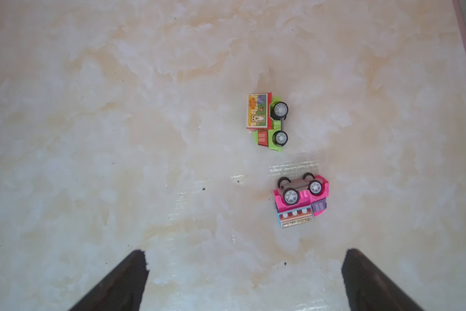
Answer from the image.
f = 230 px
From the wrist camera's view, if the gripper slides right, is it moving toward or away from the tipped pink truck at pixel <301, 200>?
toward
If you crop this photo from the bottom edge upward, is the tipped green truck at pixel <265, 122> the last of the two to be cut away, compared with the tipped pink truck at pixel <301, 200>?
yes
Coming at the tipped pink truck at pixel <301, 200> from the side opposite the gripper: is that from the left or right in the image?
right
